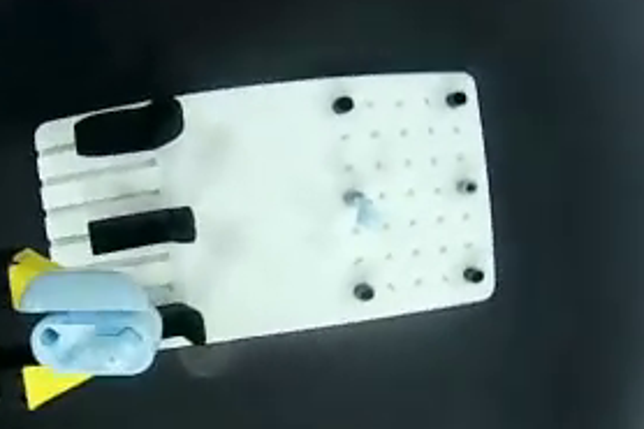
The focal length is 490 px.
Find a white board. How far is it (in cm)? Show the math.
Location: (325, 207)
Edges: (252, 86), (283, 332)
Apparent size = √((283 − 252)² + (332 − 86)²) = 248 px
True size ≈ 15.8 cm
Depth = focal length × true size ÷ apparent size = 490 × 15.8 ÷ 248 = 31.2 cm
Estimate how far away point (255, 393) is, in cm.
33.0
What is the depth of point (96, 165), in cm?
28.6
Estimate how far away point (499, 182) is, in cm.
32.4
